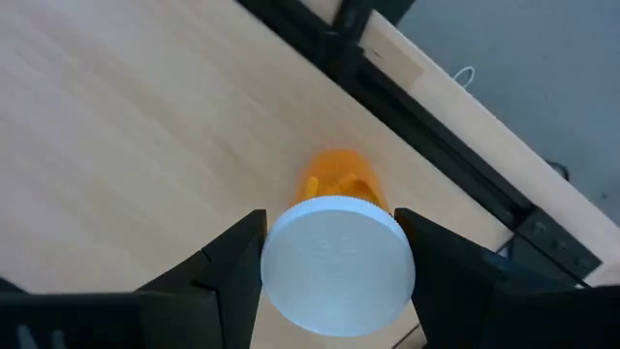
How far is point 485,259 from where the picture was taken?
2.71 inches

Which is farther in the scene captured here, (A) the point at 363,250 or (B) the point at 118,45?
(B) the point at 118,45

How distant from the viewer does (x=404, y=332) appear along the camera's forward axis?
0.18 meters

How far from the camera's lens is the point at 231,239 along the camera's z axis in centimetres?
8.2

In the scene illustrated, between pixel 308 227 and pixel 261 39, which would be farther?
pixel 261 39

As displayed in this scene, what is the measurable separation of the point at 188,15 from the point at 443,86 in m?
0.14

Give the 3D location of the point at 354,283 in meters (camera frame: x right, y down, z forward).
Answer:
(0.013, 0.031, 0.089)

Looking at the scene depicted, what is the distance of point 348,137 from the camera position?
15.3cm

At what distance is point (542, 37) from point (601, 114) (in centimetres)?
23.7

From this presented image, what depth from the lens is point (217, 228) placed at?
0.547 ft

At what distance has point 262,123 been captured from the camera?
151 millimetres

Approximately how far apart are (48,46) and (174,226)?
10.1 centimetres

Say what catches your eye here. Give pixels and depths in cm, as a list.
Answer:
- orange medicine bottle (338, 179): 14.8 cm

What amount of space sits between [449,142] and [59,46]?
0.20m

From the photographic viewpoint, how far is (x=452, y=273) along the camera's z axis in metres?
0.07

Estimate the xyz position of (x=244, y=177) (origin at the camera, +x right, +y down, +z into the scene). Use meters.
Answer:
(-0.032, 0.003, 0.159)

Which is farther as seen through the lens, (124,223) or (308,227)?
(124,223)

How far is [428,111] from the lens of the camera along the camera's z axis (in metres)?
0.17
